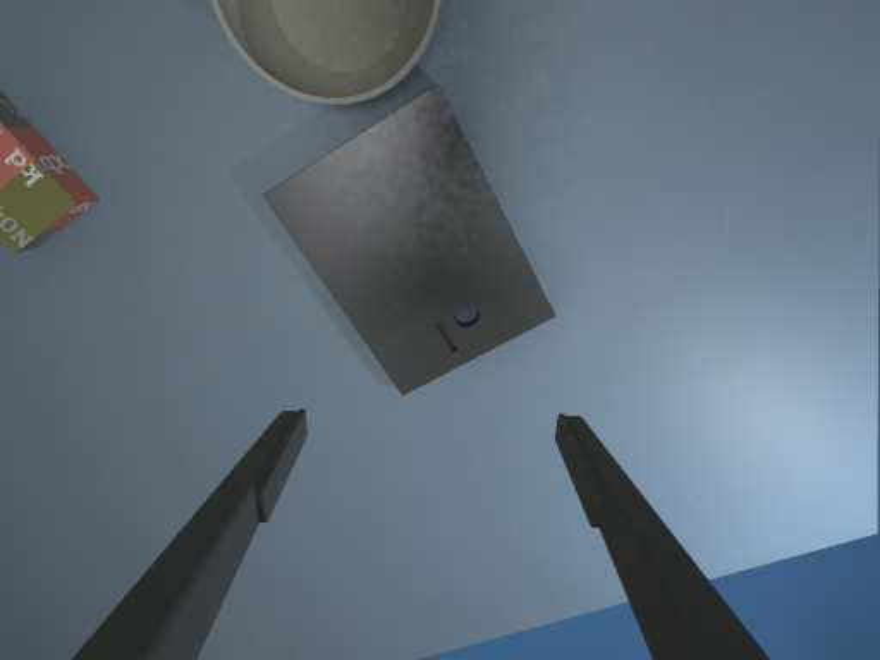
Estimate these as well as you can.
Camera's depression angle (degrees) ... 67 degrees
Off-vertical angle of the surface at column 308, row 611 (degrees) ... 90 degrees
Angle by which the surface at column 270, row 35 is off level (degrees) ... 53 degrees
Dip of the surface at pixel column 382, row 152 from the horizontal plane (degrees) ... 0 degrees
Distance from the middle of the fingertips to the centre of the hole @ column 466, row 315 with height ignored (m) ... 0.058 m
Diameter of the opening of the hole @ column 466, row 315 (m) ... 0.021 m
